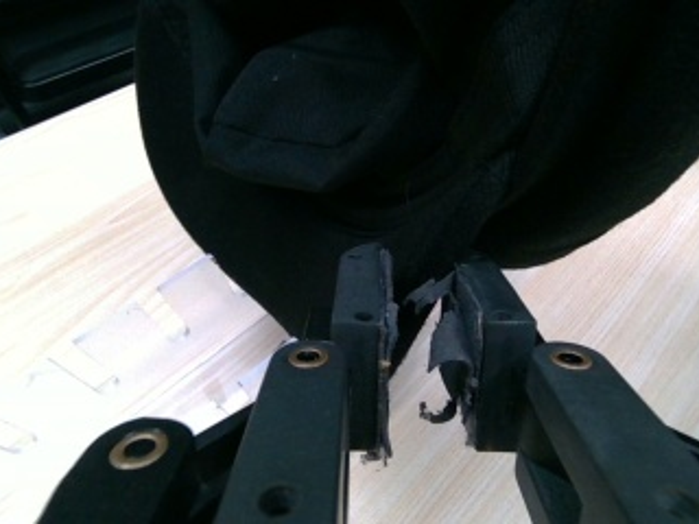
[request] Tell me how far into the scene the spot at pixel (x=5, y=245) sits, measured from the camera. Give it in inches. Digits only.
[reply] 13.4
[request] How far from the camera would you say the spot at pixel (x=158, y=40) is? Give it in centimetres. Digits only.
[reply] 19.4
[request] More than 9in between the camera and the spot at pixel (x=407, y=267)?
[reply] no
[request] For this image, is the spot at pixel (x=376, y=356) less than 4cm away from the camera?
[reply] no
